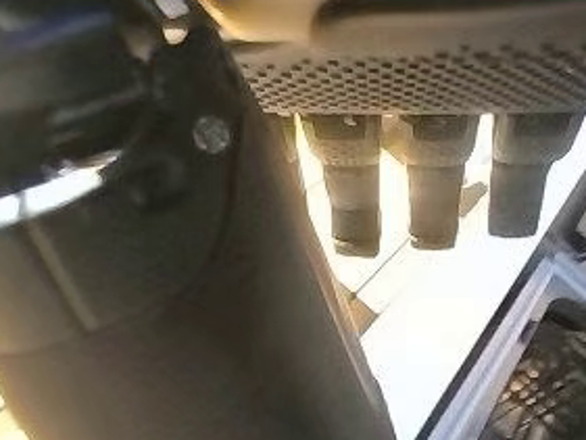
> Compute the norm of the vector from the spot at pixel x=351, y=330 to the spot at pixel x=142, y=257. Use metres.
about 0.026 m
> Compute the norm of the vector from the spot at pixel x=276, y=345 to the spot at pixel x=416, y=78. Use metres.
about 0.038 m
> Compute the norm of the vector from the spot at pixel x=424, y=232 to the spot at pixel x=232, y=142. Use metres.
about 0.102 m
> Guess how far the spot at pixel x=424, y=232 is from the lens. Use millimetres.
about 148 mm
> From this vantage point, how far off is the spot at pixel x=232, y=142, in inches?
about 2.1 in
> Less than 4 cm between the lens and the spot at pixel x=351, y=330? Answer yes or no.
no
